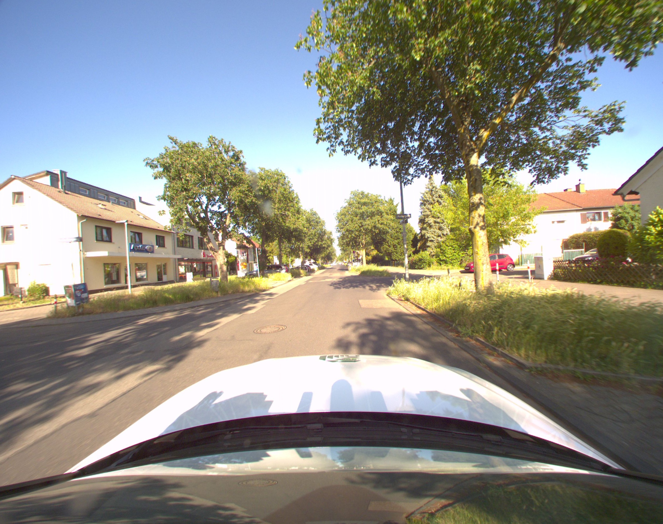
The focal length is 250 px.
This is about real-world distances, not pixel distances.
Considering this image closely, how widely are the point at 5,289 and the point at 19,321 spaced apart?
49.7 feet

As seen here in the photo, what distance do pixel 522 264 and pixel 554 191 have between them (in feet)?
53.9

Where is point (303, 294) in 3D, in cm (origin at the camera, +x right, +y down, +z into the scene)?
(-166, 169, 1265)

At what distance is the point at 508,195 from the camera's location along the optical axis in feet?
66.7

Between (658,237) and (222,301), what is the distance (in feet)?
51.6

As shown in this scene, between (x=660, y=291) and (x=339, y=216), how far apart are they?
3154 cm

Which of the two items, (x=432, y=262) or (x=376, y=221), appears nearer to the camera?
(x=432, y=262)

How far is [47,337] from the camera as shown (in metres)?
6.68

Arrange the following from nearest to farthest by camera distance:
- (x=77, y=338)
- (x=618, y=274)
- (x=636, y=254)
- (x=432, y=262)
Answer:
(x=77, y=338), (x=636, y=254), (x=618, y=274), (x=432, y=262)

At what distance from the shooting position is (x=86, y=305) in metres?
10.5

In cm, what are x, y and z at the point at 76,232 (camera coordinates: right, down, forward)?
(-1970, -212, 1885)

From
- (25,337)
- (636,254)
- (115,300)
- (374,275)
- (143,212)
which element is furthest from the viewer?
(143,212)

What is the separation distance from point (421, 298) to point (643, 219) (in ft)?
25.4

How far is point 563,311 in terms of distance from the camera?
3.98 meters

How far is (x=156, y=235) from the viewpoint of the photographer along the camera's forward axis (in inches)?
1089

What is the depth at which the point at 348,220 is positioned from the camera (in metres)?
35.2

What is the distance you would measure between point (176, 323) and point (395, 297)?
300 inches

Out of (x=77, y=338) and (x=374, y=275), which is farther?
(x=374, y=275)

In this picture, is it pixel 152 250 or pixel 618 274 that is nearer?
pixel 618 274

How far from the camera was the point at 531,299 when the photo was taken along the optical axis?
4.94 meters

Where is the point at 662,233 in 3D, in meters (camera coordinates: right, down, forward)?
(9.37, -0.77, 7.12)

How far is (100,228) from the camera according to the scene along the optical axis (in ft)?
69.1

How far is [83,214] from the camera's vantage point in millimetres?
19278
